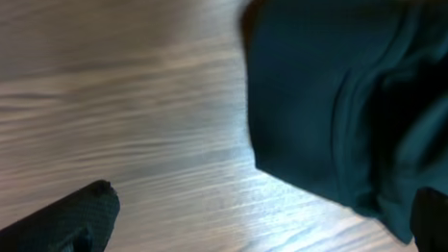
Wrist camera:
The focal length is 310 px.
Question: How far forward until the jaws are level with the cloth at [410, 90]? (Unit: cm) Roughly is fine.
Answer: 9 cm forward.

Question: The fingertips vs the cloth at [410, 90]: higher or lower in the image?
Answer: In the image, the fingertips appear lower than the cloth at [410, 90].

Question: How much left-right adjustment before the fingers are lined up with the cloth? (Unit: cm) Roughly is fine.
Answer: Maybe 8 cm to the right.

